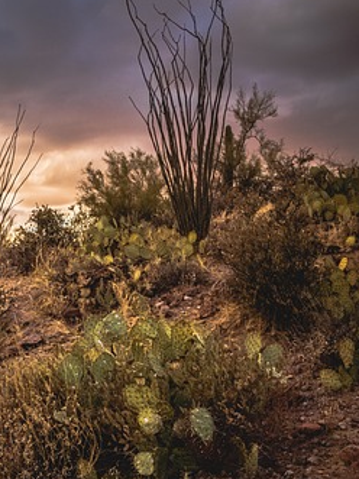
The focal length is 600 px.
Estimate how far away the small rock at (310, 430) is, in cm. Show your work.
Endpoints: (295, 429), (326, 429)
True size ≈ 17.5 cm
Size in pixels = 326 − 295 = 31 px
Distance = focal length × true size ÷ size in pixels = 600 × 17.5 ÷ 31 = 338.7 cm
